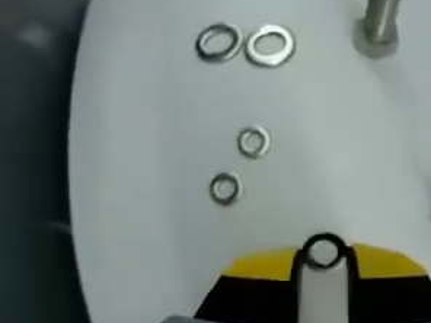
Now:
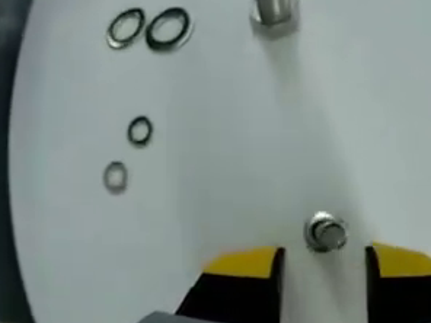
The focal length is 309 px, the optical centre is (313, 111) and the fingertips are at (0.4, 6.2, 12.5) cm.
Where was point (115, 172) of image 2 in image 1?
[224, 185]
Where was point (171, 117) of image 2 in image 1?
[282, 129]
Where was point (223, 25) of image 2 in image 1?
[325, 44]
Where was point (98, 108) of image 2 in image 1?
[200, 118]
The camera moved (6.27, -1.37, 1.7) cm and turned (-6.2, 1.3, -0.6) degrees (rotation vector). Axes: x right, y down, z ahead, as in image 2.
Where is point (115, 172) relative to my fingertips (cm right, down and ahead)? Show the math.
In image 1: (224, 185)
Lens distortion: too large to triangulate
Estimated depth: about 15.4 cm
Right of the camera: about -11.7 cm
Down from the camera: about 3.6 cm
From the fingertips = (right, down, depth) - fingertips = (-11.7, 3.6, 15.4) - (0.4, 6.2, 12.5) = (-12.1, -2.6, 2.9) cm
If I closed now, would that point be between the fingertips? no
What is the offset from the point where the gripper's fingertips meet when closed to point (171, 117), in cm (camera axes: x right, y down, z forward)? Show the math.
In image 1: (282, 129)
Lens distortion: too large to triangulate
Estimated depth: about 16.7 cm
Right of the camera: about -8.3 cm
Down from the camera: about 0.3 cm
From the fingertips = (right, down, depth) - fingertips = (-8.3, 0.3, 16.7) - (0.4, 6.2, 12.5) = (-8.7, -5.9, 4.2) cm
If I closed now, would that point be between the fingertips? no
